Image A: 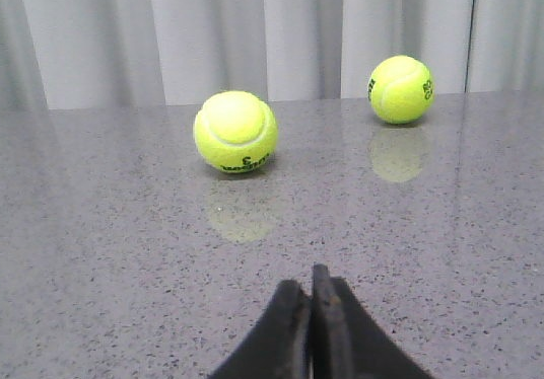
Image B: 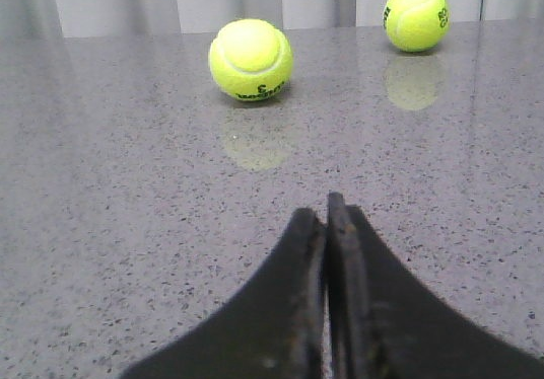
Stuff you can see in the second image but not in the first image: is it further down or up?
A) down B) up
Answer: A) down
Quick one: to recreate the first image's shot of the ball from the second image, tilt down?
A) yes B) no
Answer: B) no
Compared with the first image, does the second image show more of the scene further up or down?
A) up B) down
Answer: B) down
